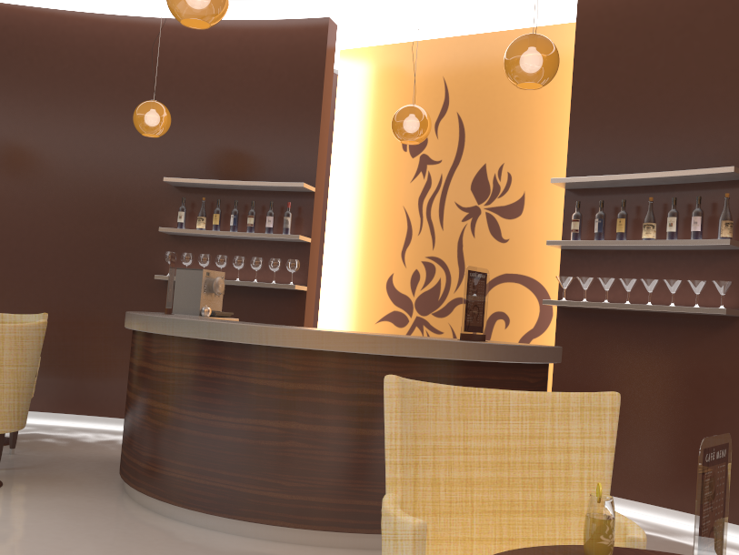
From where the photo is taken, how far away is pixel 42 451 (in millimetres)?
5951

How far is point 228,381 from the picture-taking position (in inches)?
167

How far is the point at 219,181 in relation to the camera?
23.0 feet

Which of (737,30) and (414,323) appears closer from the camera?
(737,30)

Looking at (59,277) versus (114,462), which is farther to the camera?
(59,277)

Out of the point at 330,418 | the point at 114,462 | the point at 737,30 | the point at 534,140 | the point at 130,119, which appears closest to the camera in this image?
the point at 330,418

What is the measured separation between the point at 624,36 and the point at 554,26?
3.99 ft

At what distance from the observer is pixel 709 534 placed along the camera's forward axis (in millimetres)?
1507

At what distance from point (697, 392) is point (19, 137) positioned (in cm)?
605

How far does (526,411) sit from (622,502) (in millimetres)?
3444

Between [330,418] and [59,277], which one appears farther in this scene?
[59,277]

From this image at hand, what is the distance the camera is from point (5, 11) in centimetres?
734

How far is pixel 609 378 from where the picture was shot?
5644 mm

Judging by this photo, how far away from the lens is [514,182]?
6976 millimetres

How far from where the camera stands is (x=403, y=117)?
19.3 ft

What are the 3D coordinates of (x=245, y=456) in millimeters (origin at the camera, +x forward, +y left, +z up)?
(4167, 641, -926)

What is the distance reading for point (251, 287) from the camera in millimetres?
7145

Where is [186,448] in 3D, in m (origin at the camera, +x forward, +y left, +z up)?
(4.33, 0.99, -0.92)

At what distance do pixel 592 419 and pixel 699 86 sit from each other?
370 cm

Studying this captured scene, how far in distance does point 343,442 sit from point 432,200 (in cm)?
365

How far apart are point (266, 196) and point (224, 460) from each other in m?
3.41

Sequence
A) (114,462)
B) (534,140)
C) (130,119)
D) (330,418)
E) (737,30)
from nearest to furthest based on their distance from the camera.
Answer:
(330,418), (737,30), (114,462), (534,140), (130,119)

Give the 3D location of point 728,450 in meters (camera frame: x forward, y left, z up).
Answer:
(1.59, -0.70, -0.34)
